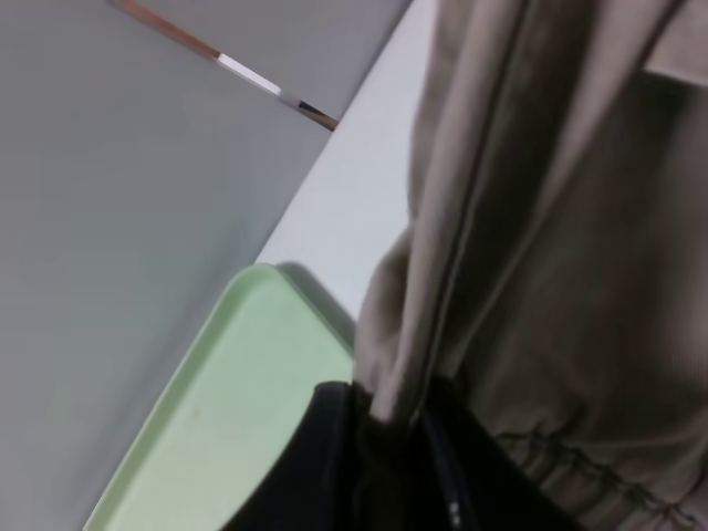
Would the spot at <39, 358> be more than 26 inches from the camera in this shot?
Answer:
no
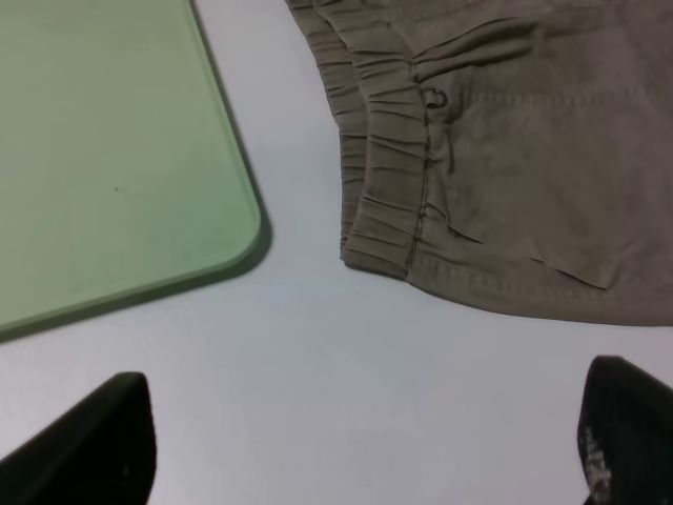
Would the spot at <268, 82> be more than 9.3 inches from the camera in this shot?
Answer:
yes
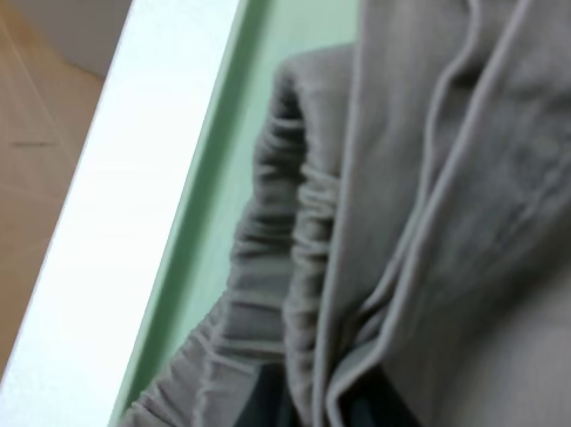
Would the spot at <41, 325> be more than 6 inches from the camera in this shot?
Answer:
yes
